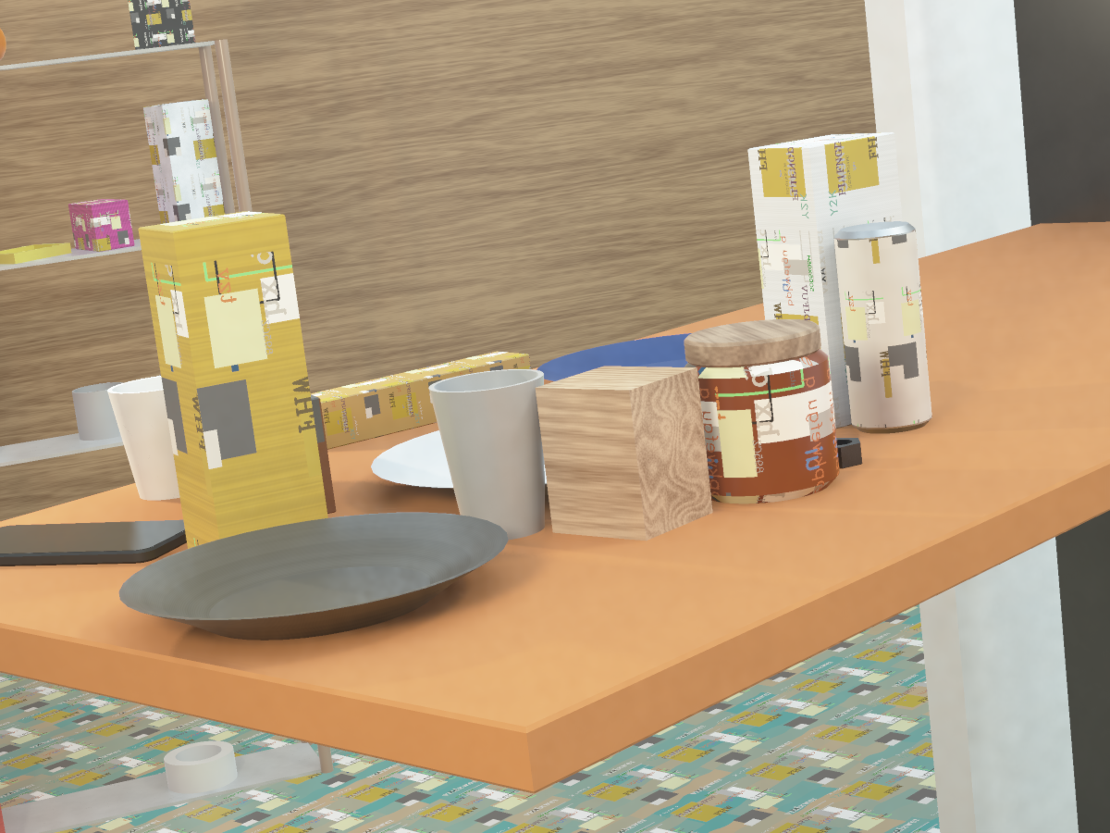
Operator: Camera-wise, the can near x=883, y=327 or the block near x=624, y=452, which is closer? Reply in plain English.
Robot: The block is nearer.
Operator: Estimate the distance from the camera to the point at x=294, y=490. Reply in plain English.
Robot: Roughly 1.23 metres.
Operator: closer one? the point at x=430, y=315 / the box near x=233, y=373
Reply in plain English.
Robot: The box near x=233, y=373 is closer to the camera.
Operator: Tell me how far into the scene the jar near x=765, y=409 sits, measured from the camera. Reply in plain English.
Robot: The camera is 1.22 metres from the jar near x=765, y=409.
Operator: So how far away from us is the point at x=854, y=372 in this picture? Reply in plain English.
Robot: Approximately 1.38 metres.
